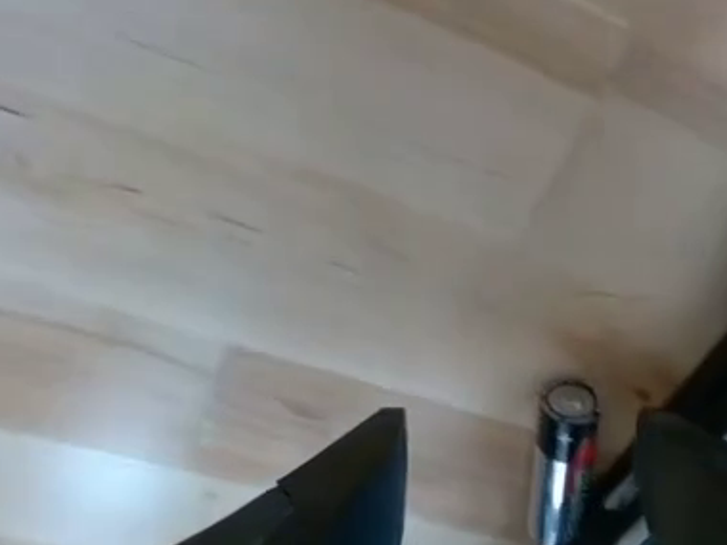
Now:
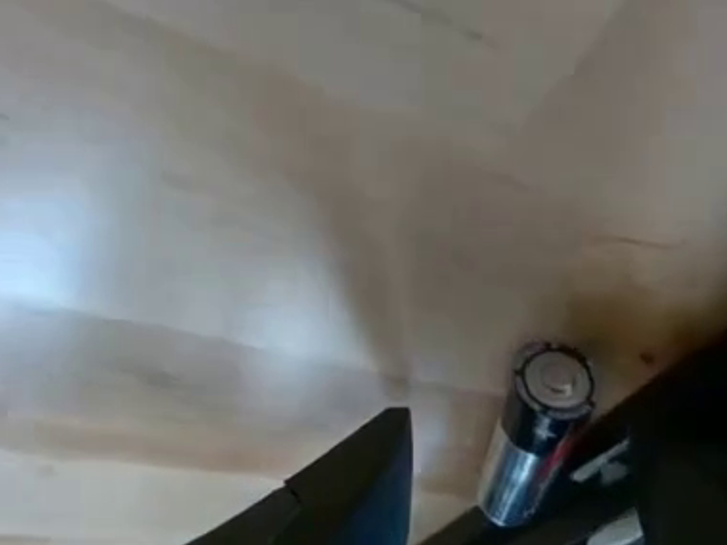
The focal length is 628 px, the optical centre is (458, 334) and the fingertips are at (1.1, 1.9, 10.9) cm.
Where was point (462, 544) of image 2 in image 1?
out of view
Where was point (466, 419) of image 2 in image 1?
[516, 455]
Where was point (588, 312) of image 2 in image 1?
[586, 352]
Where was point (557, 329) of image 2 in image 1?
[567, 367]
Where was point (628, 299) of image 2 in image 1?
[614, 341]
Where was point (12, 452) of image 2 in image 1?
[190, 477]
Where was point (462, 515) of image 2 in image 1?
out of view
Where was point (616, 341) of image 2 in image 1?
[613, 376]
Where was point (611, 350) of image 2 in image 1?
[610, 384]
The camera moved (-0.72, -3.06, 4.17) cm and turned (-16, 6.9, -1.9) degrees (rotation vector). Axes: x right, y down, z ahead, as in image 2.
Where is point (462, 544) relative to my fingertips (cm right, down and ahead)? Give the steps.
Same point in image 1: out of view, so can't triangulate
Depth ~ 16.2 cm
Right of the camera = (x - centre x) * depth / focal length = (462 - 458) * 16.2 / 628 = 0.1 cm
Down from the camera = (y - centre y) * depth / focal length = (544 - 334) * 16.2 / 628 = 5.4 cm
From the fingertips = (right, down, depth) - fingertips = (0.1, 5.4, 16.2) - (1.1, 1.9, 10.9) = (-1.0, 3.5, 5.3) cm
Would the fingertips close on that exact spot? no
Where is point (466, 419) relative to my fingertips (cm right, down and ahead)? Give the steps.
Same point in image 1: (516, 455)
Lens distortion: small
With the camera's turn undone = (516, 455) rotated by (16, -6.9, 1.9) degrees = (438, 278)
Parallax in y = 278 - 419 = -141 px
Pixels from centre = 278 - 334 = -56 px
Depth = (focal length * move down - pixels from centre * move ahead) / parallax = (628 * (-3.06) - (-56) * 4.17) / (-141) = (-1921.68 - (-233.52)) / (-141) = -1688.16 / (-141) = 12.0 cm
Right of the camera = (x - centre x) * depth / focal length = (466 - 458) * 12.0 / 628 = 0.2 cm
Down from the camera = (y - centre y) * depth / focal length = (419 - 334) * 12.0 / 628 = 1.6 cm
From the fingertips = (right, down, depth) - fingertips = (0.2, 1.6, 12.0) - (1.1, 1.9, 10.9) = (-0.9, -0.3, 1.1) cm
Would the fingertips close on that exact spot? maybe
